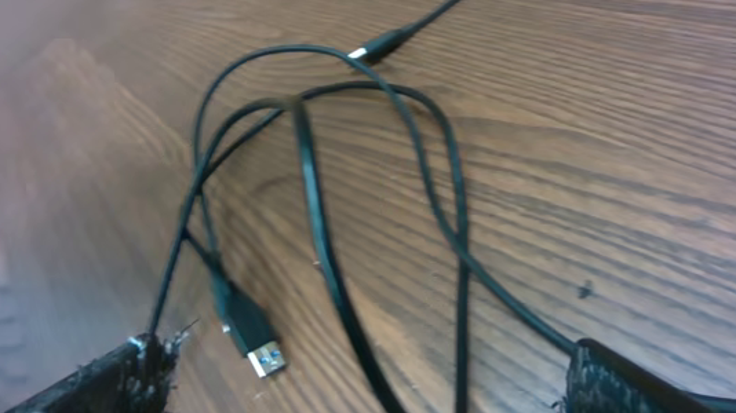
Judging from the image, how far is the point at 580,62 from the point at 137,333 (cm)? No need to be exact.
28 centimetres

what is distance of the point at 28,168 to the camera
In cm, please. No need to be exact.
43 centimetres

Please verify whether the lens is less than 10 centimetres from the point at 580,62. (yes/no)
No

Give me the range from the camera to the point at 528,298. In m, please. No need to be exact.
0.17 metres

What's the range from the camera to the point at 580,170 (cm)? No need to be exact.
19 centimetres

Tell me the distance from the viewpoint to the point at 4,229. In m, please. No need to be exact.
0.38 metres

